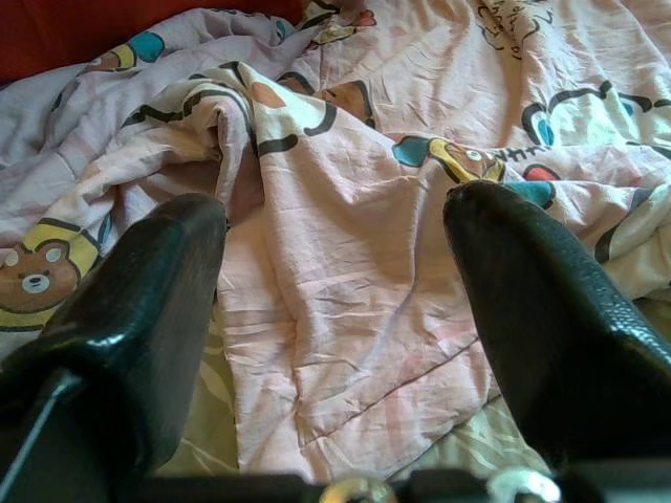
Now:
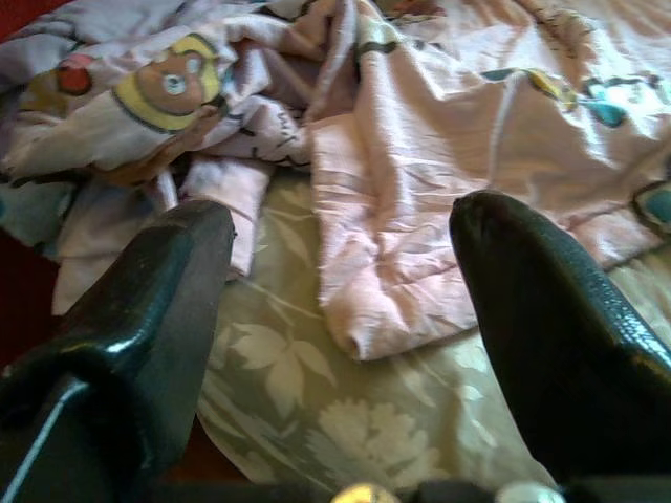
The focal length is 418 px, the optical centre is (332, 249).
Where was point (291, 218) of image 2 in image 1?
[209, 352]
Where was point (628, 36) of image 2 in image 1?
[583, 13]
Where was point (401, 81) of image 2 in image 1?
[306, 183]
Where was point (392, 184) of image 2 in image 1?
[304, 318]
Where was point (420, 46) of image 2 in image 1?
[330, 118]
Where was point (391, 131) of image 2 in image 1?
[299, 253]
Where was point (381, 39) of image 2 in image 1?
[278, 133]
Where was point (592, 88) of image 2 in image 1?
[533, 118]
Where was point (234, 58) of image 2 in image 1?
[108, 208]
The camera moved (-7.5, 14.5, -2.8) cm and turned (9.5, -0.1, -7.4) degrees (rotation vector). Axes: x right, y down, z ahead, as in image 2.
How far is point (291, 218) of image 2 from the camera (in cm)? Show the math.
Same point in image 1: (209, 352)
Lens distortion: small
With the camera's turn undone = (209, 352) rotated by (-9.5, 0.1, 7.4) degrees = (186, 411)
Shift in y = 411 - 218 = 193 px
Pixels from centre = 411 - 249 = 162 px
Depth = (focal length × move down - pixels from centre × move ahead) / shift = (418 × 14.5 - 162 × (-2.8)) / 193 = (6061 - (-453.6)) / 193 = 6514.6 / 193 = 33.8 cm
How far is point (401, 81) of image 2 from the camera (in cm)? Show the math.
Same point in image 1: (306, 183)
Lens distortion: small
With the camera's turn undone = (306, 183) rotated by (-9.5, 0.1, 7.4) degrees = (311, 250)
Shift in y = 250 - 81 = 169 px
Pixels from centre = 250 - 249 = 1 px
Depth = (focal length × move down - pixels from centre × move ahead) / shift = (418 × 14.5 - 1 × (-2.8)) / 169 = (6061 - (-2.8)) / 169 = 6063.8 / 169 = 35.9 cm
